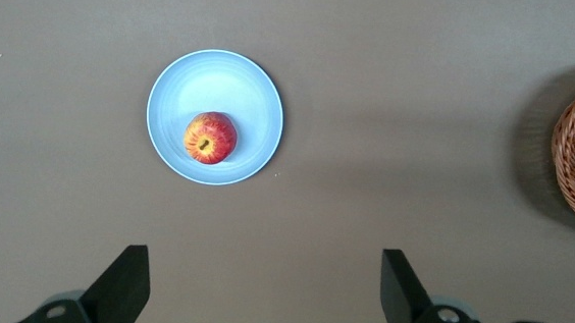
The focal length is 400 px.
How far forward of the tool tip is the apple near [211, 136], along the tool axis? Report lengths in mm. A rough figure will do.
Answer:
374
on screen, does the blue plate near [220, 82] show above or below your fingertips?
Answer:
above
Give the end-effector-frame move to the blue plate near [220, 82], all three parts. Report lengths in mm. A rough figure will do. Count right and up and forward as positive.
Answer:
(-94, 85, 428)
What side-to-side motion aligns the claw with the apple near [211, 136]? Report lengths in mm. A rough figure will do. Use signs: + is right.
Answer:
-98
